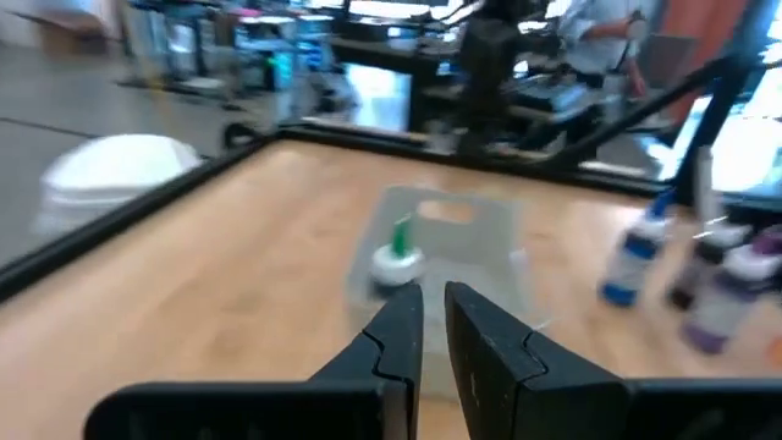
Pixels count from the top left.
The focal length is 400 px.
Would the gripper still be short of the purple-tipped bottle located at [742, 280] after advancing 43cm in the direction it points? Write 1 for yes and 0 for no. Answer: 0
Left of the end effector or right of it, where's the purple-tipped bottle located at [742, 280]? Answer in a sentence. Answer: The side of the gripper that the purple-tipped bottle located at [742, 280] is on is the right.
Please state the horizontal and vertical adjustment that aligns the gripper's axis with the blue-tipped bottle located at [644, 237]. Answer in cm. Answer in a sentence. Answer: In the gripper's frame, pointing the fingers straight at the blue-tipped bottle located at [644, 237] calls for a shift of 22.4cm to the right and 8.2cm down.
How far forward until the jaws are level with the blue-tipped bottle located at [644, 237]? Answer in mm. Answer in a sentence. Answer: The forward distance from the fingertips along the gripper's axis to the blue-tipped bottle located at [644, 237] is 246mm.
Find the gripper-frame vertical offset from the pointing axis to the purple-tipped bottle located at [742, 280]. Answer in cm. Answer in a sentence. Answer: In gripper coordinates, the vertical correction needed to align with the purple-tipped bottle located at [742, 280] is 9.8cm down.
